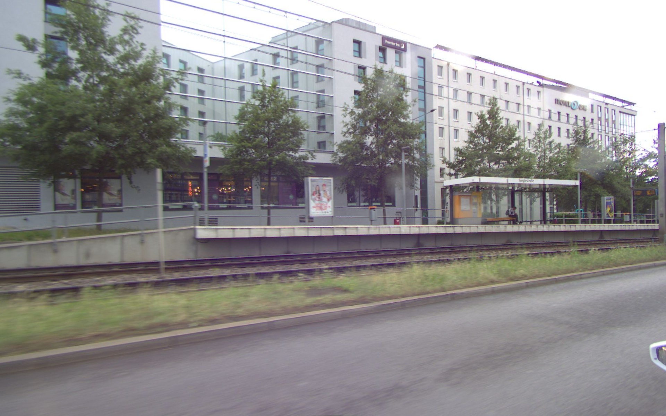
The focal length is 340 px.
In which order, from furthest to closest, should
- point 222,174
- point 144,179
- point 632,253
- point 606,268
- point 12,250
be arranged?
point 144,179, point 222,174, point 632,253, point 12,250, point 606,268

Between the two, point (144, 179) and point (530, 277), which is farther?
point (144, 179)

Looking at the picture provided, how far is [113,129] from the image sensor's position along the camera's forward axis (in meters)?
20.1

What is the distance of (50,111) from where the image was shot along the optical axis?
18.6 m

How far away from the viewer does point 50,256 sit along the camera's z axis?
35.0 ft

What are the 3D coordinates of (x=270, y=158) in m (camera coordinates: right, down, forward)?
(-5.07, -3.94, 26.75)

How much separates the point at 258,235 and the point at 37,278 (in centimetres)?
658

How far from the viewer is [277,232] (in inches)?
531

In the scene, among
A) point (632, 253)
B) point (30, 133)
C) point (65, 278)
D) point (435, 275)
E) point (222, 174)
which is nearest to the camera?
point (435, 275)

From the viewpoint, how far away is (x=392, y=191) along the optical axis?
45.0 meters

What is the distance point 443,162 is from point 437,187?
354cm

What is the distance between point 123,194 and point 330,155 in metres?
20.3

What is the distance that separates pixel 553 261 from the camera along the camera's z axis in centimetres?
949

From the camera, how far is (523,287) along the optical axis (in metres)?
6.96

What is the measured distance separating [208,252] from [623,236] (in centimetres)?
2890

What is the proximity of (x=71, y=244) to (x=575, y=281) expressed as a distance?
14228 mm

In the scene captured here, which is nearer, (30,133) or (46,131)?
(46,131)

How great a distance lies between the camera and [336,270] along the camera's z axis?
32.1 ft

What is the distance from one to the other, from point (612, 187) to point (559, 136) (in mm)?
18006

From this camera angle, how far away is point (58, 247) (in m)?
10.8

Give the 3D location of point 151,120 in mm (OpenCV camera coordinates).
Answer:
(-12528, -5889, 23279)

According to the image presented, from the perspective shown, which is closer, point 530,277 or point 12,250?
point 530,277

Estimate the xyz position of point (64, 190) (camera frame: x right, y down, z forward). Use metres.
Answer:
(-22.30, -1.60, 28.09)
